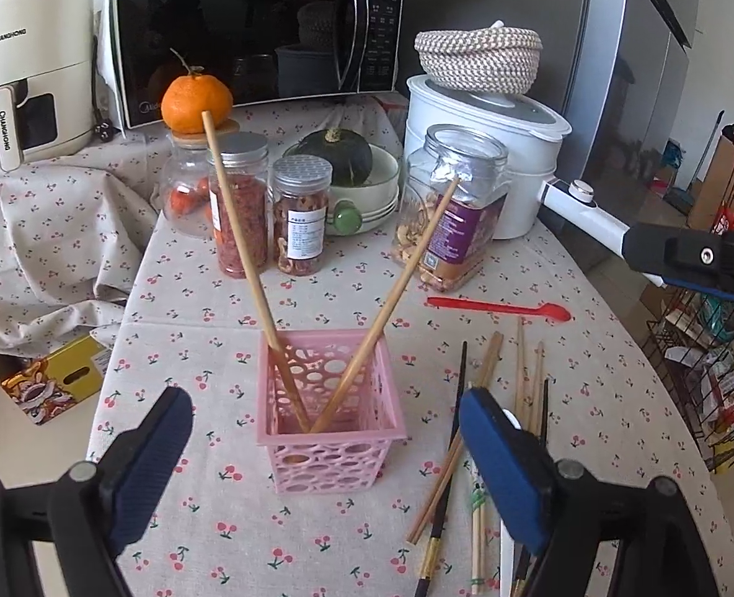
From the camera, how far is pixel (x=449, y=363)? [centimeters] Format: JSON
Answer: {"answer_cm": 35.4}
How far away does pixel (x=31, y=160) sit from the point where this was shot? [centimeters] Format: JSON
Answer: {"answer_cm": 35.5}
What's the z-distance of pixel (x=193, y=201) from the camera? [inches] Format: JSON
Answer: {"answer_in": 16.7}
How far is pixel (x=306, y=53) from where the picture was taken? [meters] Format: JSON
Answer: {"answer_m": 0.483}
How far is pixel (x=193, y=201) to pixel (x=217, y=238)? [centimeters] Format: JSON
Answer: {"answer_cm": 10.5}
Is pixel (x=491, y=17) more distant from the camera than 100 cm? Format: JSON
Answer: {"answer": false}
